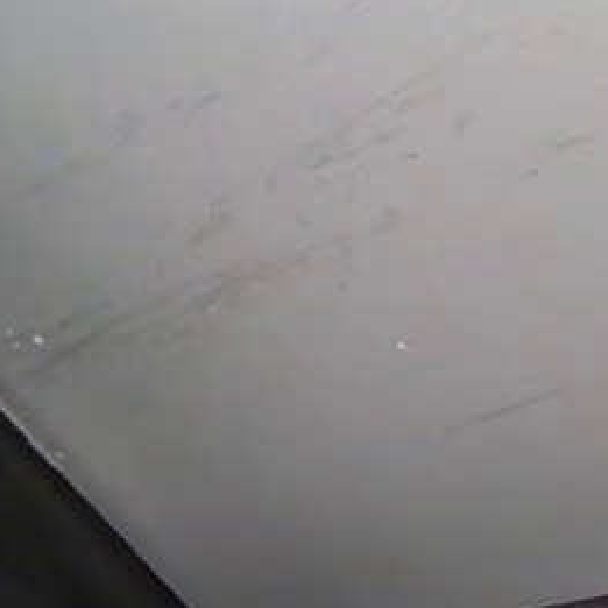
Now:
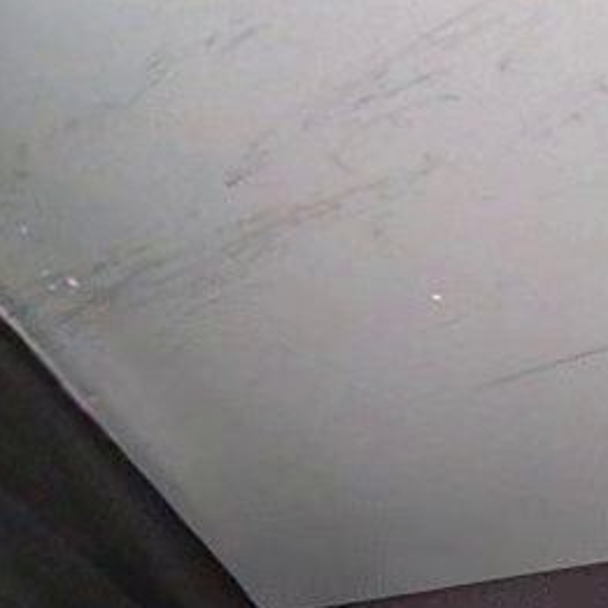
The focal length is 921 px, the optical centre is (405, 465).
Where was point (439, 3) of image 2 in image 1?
[395, 68]
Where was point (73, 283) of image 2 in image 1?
[38, 340]
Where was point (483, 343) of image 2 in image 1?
[447, 389]
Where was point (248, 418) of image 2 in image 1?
[217, 468]
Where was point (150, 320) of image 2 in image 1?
[117, 375]
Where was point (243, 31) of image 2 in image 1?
[206, 96]
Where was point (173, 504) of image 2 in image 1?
[143, 556]
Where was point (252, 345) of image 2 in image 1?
[220, 397]
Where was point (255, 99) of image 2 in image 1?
[218, 160]
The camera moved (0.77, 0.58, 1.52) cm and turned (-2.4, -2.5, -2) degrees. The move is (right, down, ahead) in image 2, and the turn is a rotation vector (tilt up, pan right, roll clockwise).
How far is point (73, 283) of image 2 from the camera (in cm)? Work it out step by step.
Match in image 1: (38, 340)
Lens distortion: small
Without the rotation = (38, 340) rotated by (2.4, 2.5, 2) degrees = (87, 291)
Shift in x = 87 - 73 = 14 px
Pixels from centre = 87 - 405 = -318 px
Depth = (focal length * move right - pixels from centre * move ahead) / shift = (921 * 0.77 - (-318) * 1.52) / 14 = (709.17 - (-483.36)) / 14 = 1192.53 / 14 = 85.2 cm
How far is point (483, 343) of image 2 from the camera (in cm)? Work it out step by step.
Match in image 1: (447, 389)
Lens distortion: small
Without the rotation = (447, 389) rotated by (2.4, 2.5, 2) degrees = (491, 352)
Shift in y = 352 - 343 = 9 px, too small to triangulate
Estimated depth ≈ 75.0 cm
